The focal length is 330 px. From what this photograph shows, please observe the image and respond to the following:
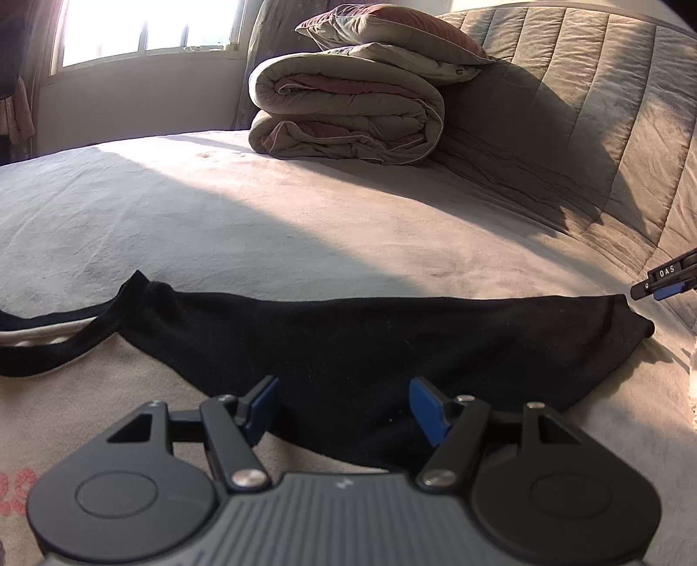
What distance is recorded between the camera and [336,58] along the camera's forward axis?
1.994ft

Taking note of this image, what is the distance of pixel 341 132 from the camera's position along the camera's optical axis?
0.717 m

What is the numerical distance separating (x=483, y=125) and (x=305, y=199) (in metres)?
0.626

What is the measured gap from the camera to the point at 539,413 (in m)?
0.084

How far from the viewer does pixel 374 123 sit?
0.732 meters

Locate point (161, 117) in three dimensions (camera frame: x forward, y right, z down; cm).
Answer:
(163.5, -119.1, -125.4)

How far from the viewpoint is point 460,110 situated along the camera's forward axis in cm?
78.6

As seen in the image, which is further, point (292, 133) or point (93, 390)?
point (292, 133)

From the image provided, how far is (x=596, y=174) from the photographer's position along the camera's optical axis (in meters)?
0.477

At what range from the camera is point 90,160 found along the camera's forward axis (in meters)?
0.603

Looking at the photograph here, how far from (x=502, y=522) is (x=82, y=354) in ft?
0.715

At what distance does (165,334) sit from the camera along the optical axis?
0.594ft

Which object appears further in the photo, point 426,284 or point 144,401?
point 426,284

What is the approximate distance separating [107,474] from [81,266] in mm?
282

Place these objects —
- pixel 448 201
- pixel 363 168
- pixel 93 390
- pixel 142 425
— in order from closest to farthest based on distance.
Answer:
pixel 142 425 < pixel 93 390 < pixel 448 201 < pixel 363 168

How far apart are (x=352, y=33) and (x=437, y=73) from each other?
0.871 feet

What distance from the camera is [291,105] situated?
0.641 metres

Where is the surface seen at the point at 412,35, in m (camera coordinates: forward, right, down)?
(0.593, 0.175, -0.687)

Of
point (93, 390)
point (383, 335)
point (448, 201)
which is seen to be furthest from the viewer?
point (448, 201)

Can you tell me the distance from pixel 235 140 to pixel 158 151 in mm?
250

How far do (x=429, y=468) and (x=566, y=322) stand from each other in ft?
0.964

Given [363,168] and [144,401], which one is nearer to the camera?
[144,401]

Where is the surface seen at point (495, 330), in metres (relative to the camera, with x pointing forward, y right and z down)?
(0.242, 0.122, 0.018)
